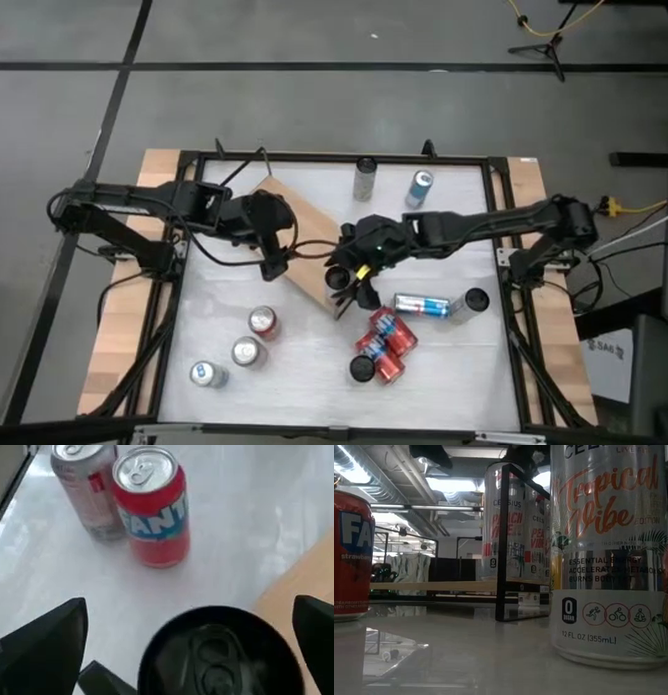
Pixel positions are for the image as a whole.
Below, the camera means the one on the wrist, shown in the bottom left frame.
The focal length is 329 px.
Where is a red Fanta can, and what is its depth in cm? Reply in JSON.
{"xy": [155, 505], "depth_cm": 26.7}
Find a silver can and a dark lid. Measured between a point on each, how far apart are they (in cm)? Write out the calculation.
Silver can: at (85, 481), depth ≈ 30.1 cm
Dark lid: at (220, 674), depth ≈ 11.2 cm
Offset across the image ≈ 14.2 cm
Depth offset = 30.1 - 11.2 = 18.9 cm
Straight-line distance = √(offset across the image² + depth offset²) = √(14.2² + 18.9²) = 23.6 cm
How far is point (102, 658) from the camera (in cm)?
32.0
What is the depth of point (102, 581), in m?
0.363
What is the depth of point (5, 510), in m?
0.437
